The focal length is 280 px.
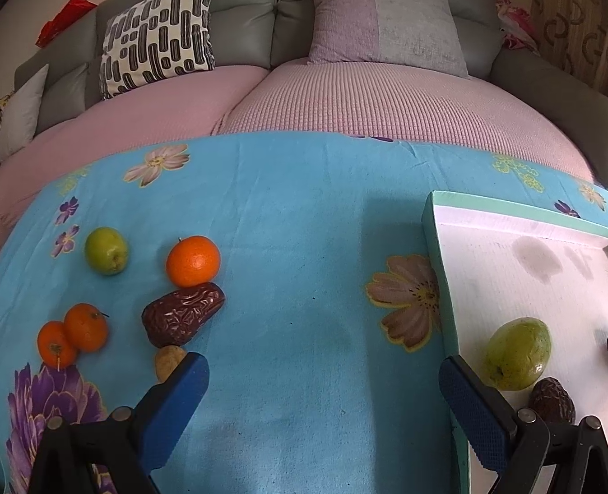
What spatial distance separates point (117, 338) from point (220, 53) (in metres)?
0.828

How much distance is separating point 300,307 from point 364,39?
639 mm

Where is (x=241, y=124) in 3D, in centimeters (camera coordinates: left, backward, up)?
(9.5, -37.8, 18.4)

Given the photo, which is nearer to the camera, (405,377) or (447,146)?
(405,377)

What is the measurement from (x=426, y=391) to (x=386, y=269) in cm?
8.5

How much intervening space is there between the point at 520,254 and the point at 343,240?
150mm

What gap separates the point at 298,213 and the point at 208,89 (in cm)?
47.7

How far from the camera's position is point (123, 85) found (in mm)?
573

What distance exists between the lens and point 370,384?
13.1 centimetres

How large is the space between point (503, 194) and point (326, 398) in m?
0.255

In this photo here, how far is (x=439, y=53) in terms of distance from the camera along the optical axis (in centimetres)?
49.1

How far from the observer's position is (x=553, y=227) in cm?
17.9

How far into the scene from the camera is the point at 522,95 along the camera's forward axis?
1.663 feet

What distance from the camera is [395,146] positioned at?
0.282 metres

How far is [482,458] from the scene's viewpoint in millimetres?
54

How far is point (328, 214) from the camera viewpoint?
215 mm

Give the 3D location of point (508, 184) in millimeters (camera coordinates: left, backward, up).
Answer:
(-222, -239, 75)

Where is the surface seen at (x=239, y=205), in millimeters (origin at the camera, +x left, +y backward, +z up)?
(54, -225, 35)

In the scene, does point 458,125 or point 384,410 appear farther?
point 458,125

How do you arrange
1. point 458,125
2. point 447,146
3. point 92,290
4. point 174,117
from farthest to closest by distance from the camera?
point 174,117
point 458,125
point 447,146
point 92,290

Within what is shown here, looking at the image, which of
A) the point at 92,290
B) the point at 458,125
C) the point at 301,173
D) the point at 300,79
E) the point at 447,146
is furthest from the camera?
the point at 300,79

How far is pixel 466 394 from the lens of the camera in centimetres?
7.4

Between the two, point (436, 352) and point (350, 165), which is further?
point (350, 165)
